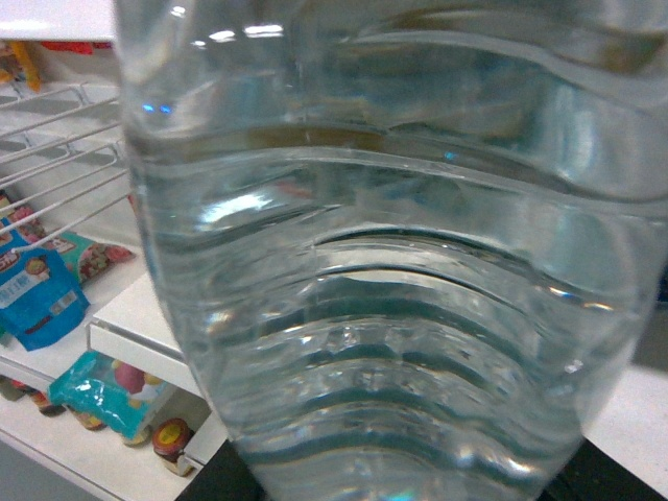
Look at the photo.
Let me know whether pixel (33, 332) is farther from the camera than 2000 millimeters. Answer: No.
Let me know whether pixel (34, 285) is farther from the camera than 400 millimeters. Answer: Yes.
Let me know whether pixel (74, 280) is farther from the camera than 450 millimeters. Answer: Yes.
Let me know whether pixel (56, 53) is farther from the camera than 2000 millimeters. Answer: No.
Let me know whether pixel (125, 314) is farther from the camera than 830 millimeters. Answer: No.
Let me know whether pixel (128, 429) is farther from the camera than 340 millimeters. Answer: Yes.
